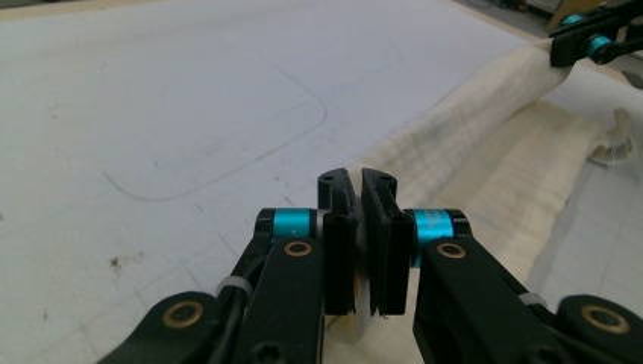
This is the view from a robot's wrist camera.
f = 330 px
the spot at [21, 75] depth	21.1 centimeters
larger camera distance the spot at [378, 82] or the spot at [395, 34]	The spot at [395, 34]
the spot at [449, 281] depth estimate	6.2 centimeters
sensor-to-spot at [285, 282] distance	6.1 centimeters
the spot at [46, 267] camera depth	13.2 centimeters
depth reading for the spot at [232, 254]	14.9 centimeters
